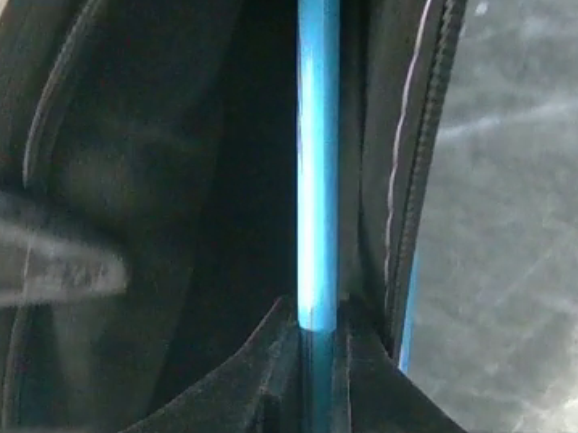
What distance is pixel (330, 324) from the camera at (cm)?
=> 11.9
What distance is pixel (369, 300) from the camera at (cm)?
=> 12.7
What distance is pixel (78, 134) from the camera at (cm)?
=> 12.2
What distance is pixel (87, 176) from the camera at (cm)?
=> 12.7
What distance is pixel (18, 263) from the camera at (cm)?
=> 12.6
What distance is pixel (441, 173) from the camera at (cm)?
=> 25.0
